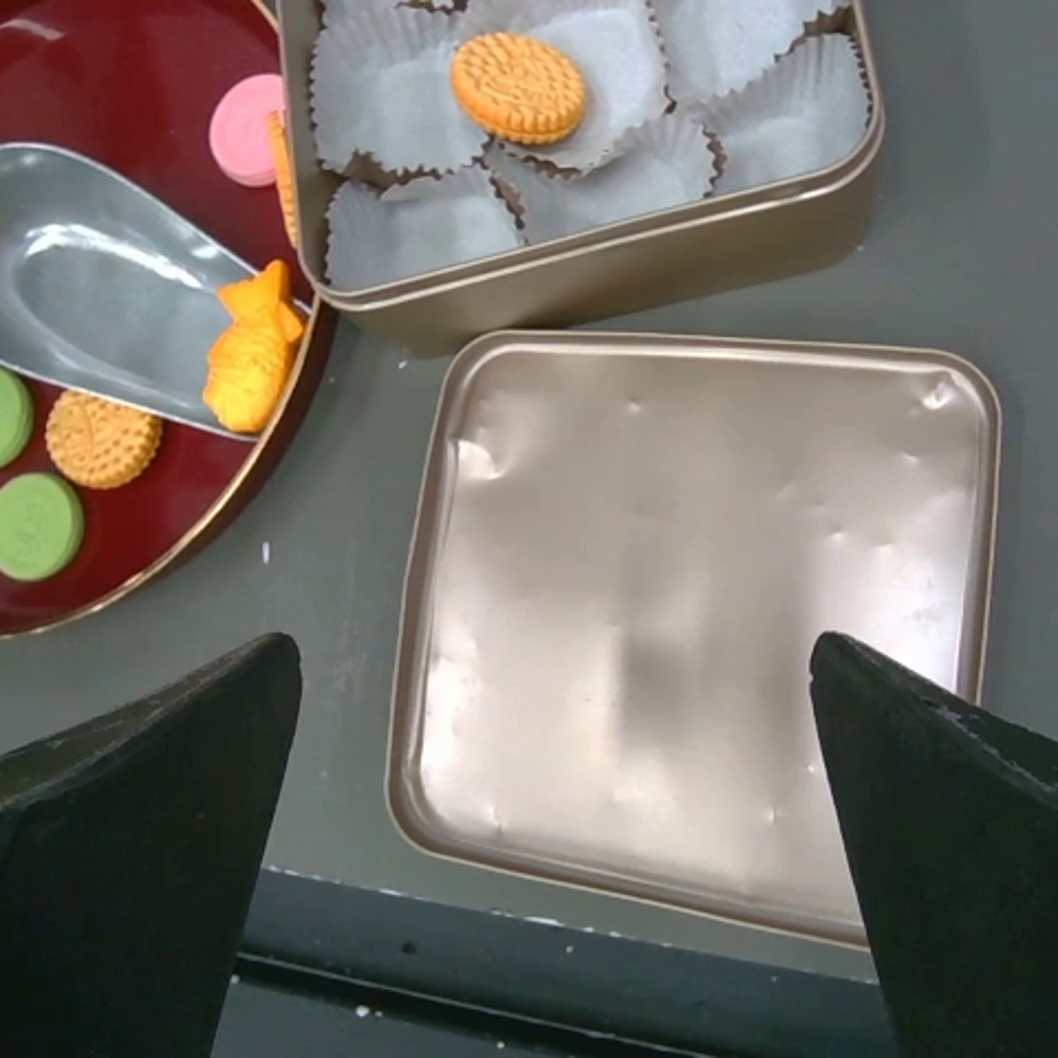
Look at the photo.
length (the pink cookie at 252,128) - 4.6 cm
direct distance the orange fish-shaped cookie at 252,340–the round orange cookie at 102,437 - 8.1 cm
